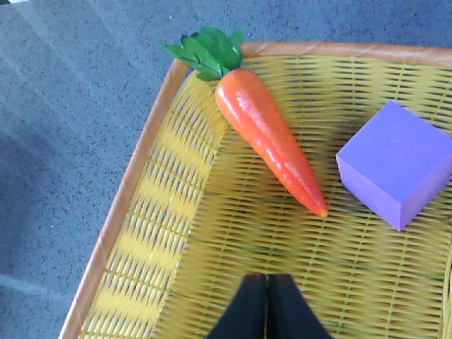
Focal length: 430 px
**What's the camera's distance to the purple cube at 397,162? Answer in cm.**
Its depth is about 30.0 centimetres.

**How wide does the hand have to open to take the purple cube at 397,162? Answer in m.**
0.079 metres

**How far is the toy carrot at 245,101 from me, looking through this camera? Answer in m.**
Around 0.348 metres.

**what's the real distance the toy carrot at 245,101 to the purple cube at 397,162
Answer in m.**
approx 0.130 metres

